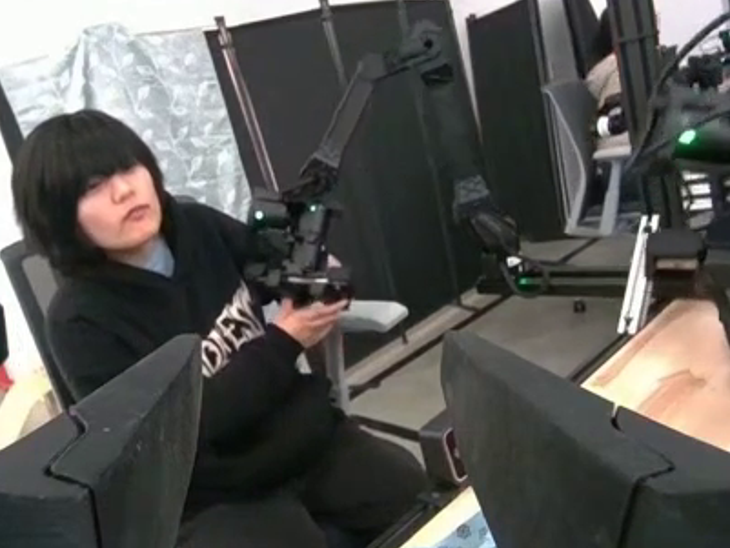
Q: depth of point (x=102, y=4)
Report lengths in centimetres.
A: 275.2
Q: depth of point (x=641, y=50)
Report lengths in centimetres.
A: 75.1
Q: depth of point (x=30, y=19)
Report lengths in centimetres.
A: 259.6
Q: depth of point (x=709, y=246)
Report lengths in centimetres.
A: 50.5
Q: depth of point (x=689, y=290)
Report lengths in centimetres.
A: 78.1
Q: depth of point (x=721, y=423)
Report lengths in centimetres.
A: 52.0
